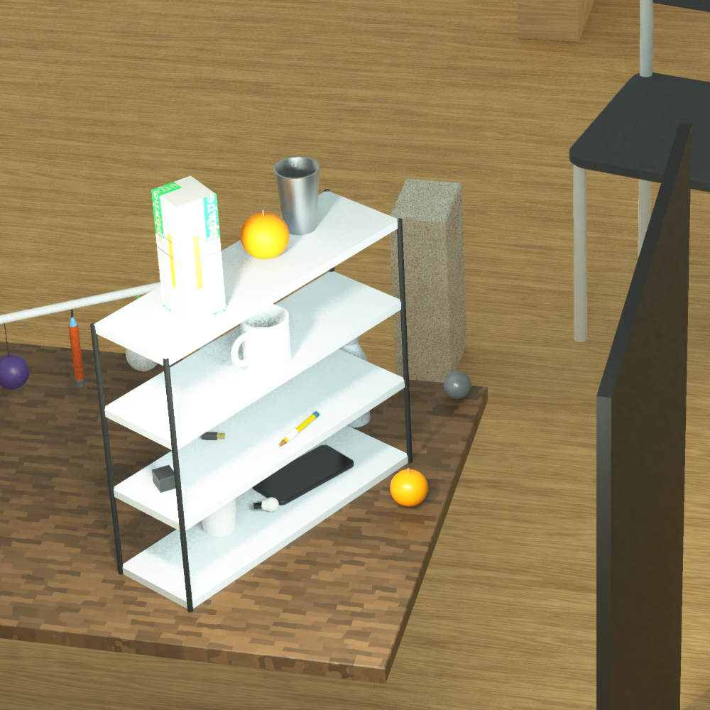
which farther the surface at (510, 18) or the ball near (457, 385) ... the surface at (510, 18)
depth of the surface at (343, 228) ... 4.28 m
the surface at (252, 534) → the plug near (213, 435) length ... 0.17 m
the box near (189, 250) observed depth ... 4.01 m
